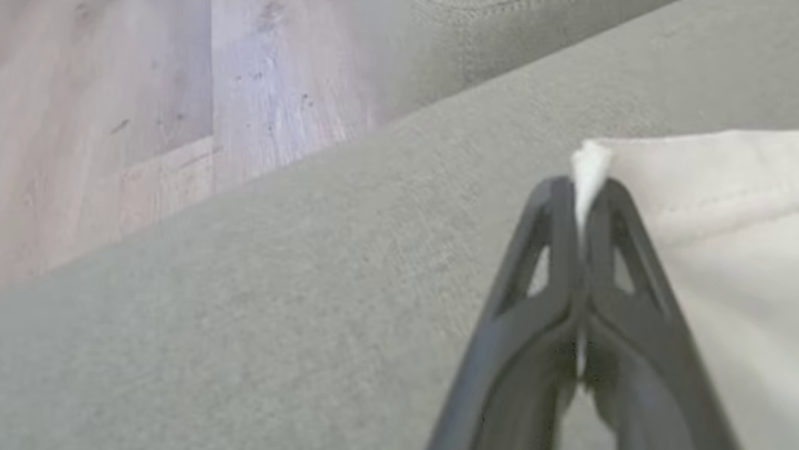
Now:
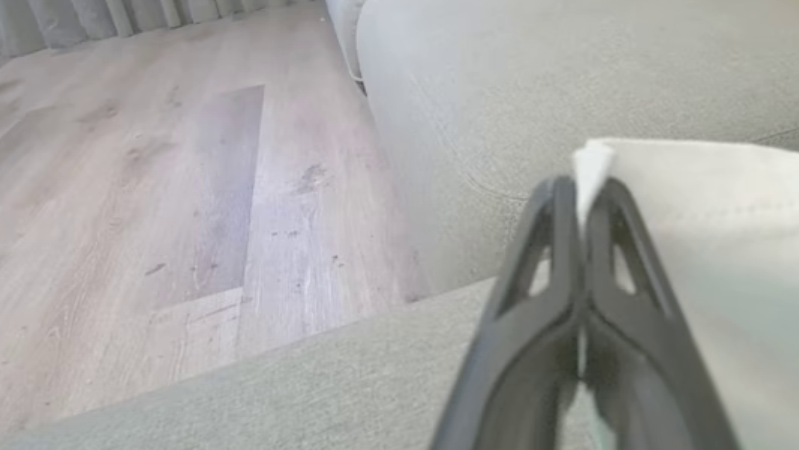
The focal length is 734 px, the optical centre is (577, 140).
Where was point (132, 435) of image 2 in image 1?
[17, 325]
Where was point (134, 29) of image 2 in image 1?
out of view
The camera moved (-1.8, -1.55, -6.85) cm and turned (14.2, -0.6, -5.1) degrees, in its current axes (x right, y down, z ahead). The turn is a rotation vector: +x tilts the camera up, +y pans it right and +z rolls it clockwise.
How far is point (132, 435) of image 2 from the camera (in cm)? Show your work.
Same point in image 1: (17, 325)
Lens distortion: too large to triangulate
Estimated depth ≈ 30.8 cm
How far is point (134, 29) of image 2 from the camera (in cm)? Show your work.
Same point in image 1: out of view, so can't triangulate
Estimated depth ≈ 314.5 cm
